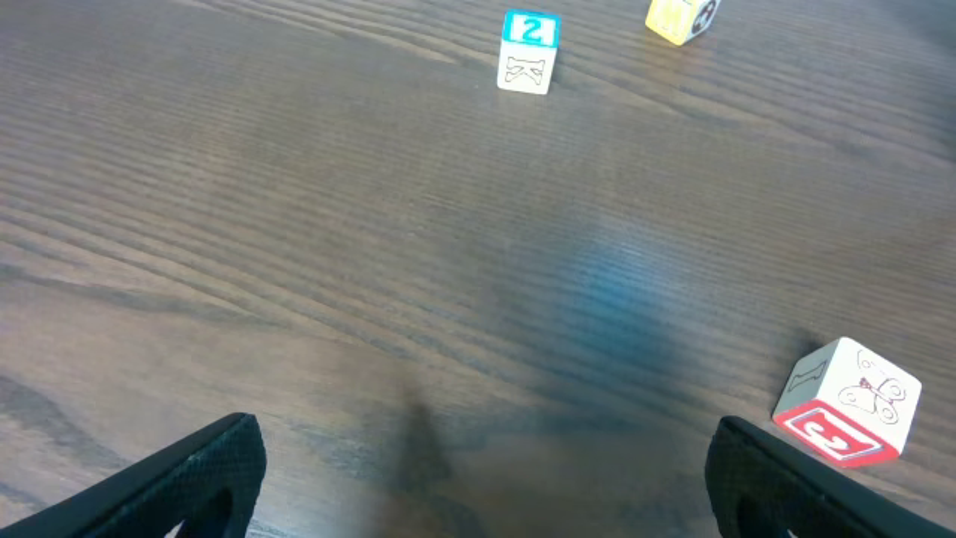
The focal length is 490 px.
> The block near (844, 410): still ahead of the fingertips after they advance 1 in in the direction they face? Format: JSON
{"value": true}
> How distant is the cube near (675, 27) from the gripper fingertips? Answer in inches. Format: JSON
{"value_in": 12.0}
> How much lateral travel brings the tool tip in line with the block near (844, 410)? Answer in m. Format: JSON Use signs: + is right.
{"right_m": 0.123}
